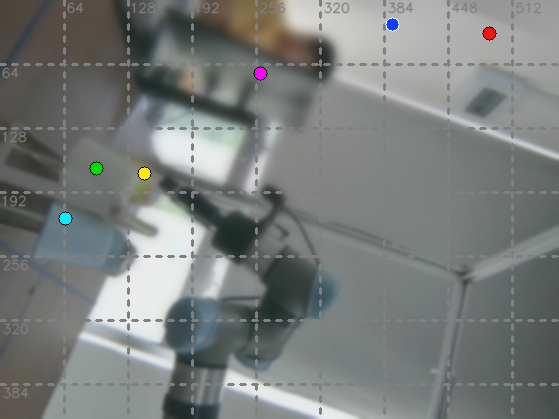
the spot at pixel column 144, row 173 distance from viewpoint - 2.5 feet
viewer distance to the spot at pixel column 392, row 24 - 7.8 feet
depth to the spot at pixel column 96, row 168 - 2.2 feet
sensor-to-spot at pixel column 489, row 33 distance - 7.3 feet
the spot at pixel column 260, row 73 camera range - 3.4 feet
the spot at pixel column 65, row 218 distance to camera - 2.2 feet
